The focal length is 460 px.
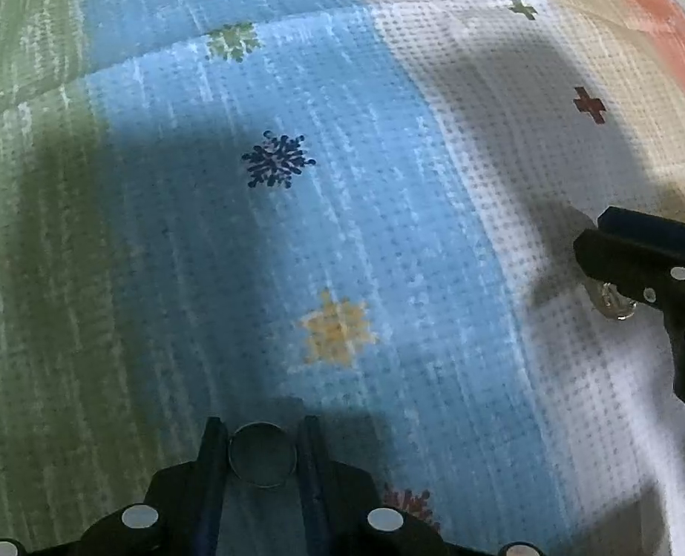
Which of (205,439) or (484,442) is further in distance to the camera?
(484,442)

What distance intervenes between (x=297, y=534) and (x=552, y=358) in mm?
96

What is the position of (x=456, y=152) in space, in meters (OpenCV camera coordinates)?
(0.041, -0.044, 0.154)

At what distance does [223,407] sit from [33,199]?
97 millimetres

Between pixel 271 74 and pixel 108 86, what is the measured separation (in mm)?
62

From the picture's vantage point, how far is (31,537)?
0.300ft

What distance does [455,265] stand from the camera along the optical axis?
14.1cm

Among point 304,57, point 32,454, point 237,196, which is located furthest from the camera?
point 304,57

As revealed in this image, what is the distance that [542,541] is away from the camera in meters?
0.119

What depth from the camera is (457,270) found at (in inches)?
5.53

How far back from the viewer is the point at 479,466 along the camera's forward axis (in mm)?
124

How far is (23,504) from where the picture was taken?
0.310 feet

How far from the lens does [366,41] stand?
16.7cm

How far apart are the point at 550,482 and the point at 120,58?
0.218m

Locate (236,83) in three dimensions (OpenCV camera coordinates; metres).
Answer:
(-0.036, -0.072, 0.152)

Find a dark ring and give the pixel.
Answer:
(263, 453)

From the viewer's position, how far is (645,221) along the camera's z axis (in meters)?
0.126

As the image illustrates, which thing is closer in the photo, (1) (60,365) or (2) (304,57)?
(1) (60,365)
